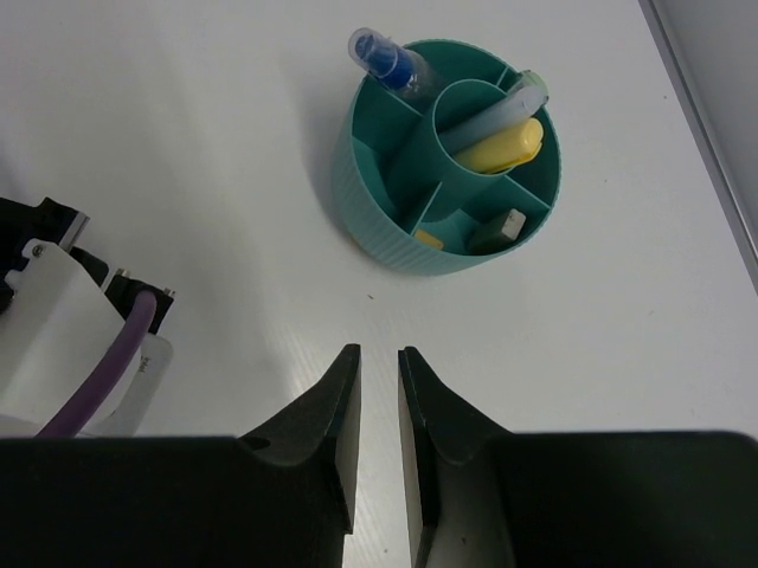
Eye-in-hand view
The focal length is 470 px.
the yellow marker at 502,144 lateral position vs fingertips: 0.071 m to the right
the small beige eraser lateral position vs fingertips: 0.090 m to the right
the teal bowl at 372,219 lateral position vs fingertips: 0.005 m to the left
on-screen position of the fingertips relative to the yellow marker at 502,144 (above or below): below
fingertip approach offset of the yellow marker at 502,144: 0.157 m
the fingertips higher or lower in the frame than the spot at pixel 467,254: lower
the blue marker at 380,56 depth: 0.252 m
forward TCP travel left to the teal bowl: 0.142 m
